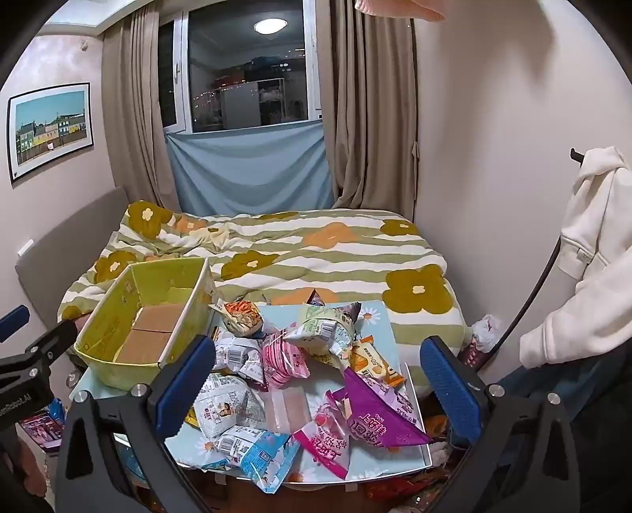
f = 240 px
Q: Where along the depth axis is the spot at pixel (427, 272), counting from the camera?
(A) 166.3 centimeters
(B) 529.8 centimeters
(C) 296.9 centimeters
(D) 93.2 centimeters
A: D
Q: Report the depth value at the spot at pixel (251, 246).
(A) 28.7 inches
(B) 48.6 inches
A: B
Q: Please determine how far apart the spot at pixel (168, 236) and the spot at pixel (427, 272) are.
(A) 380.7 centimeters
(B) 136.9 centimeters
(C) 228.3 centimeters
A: B
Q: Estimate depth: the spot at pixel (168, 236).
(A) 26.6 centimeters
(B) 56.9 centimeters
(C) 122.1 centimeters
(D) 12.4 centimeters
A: C
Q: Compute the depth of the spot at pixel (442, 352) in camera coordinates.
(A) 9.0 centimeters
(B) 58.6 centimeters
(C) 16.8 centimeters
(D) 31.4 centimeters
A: A
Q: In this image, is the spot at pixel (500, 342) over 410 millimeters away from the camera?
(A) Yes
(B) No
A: A
